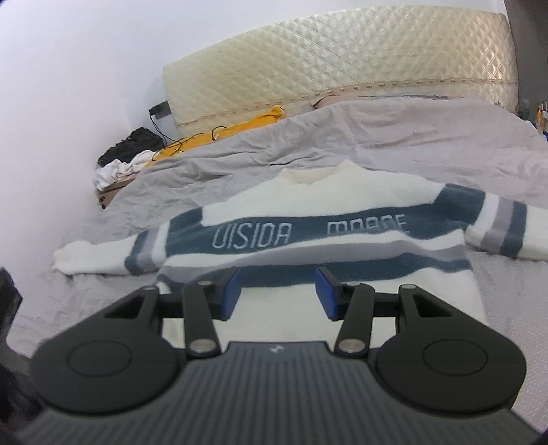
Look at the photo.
Of the two, the surface at (346, 129) and the surface at (74, 120), which is closest to the camera?

The surface at (346, 129).

Say which is more distant from the camera: the surface at (410, 43) or the surface at (82, 188).

The surface at (82, 188).

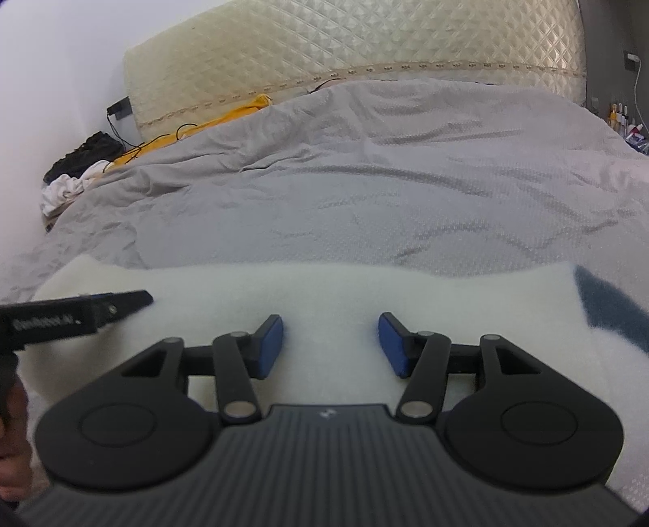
Of the two, the surface at (226, 239) and the surface at (359, 55), which is closest to the camera?

The surface at (226, 239).

Say which is more distant from the camera: the surface at (362, 179) or the surface at (476, 56).

The surface at (476, 56).

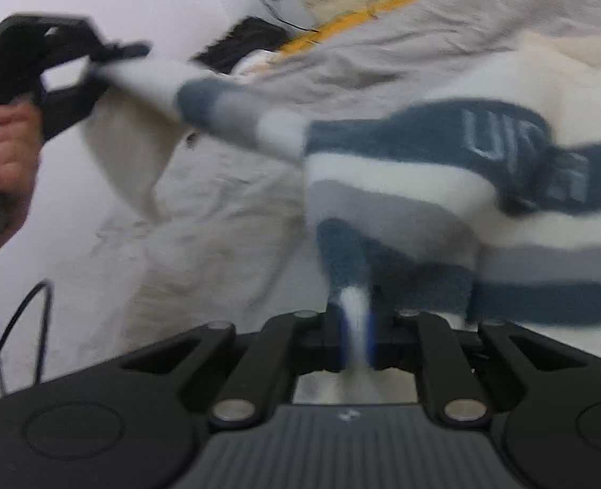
Of the two, the surface at (269, 8) and the surface at (65, 54), which is closest to the camera?

The surface at (65, 54).

Say which is more distant from the camera: the surface at (56, 326) or the surface at (398, 3).

The surface at (398, 3).

